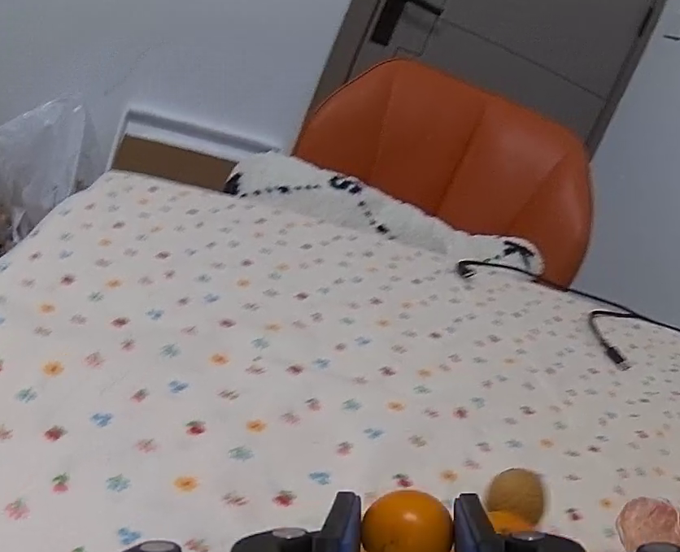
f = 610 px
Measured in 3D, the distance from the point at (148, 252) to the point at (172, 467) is eighteen centimetres.
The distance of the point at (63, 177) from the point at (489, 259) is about one hundred five centimetres.
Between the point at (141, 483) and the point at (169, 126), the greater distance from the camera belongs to the point at (169, 126).
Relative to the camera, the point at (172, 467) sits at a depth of twenty centimetres.
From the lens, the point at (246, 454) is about twenty-two centimetres away.
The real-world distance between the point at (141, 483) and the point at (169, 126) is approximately one hundred fifty-five centimetres.
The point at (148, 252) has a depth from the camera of thirty-five centimetres.
